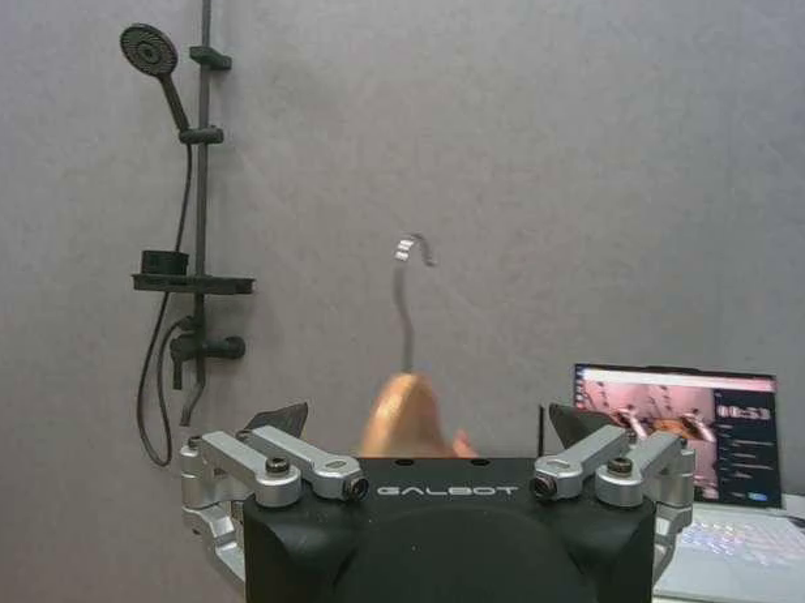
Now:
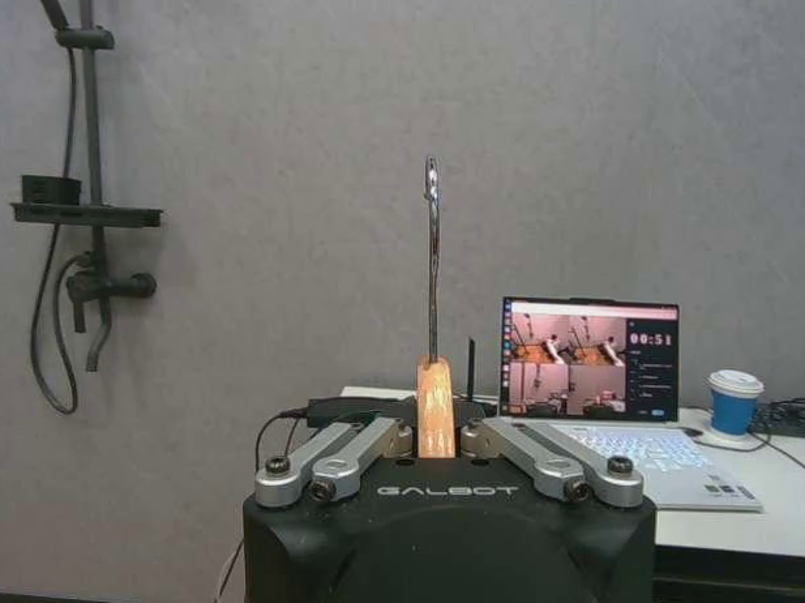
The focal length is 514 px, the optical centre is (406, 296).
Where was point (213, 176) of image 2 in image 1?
[300, 248]
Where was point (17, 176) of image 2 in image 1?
[139, 251]
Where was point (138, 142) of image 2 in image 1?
[238, 220]
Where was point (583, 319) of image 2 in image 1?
[663, 388]
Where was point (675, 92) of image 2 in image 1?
[755, 154]
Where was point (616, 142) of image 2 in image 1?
[693, 207]
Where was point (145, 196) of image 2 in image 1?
[240, 266]
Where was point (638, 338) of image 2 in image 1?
[728, 411]
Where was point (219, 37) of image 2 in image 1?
[310, 127]
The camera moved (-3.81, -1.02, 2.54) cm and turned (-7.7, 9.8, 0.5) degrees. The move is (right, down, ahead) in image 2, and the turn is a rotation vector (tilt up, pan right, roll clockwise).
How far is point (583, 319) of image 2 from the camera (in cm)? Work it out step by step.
Same point in image 1: (663, 388)
Lens distortion: small
Corrected for the turn = (663, 388) rotated by (7.7, -9.8, -0.5) degrees = (559, 312)
Shift in x = 559 − 583 = -24 px
Pixels from centre = 559 − 406 = 153 px
Depth = (focal length × move right − pixels from centre × move ahead) ÷ shift = (514 × (-3.81) − 153 × 2.54) ÷ (-24) = (-1958.34 − 388.62) ÷ (-24) = -2346.96 ÷ (-24) = 97.8 cm
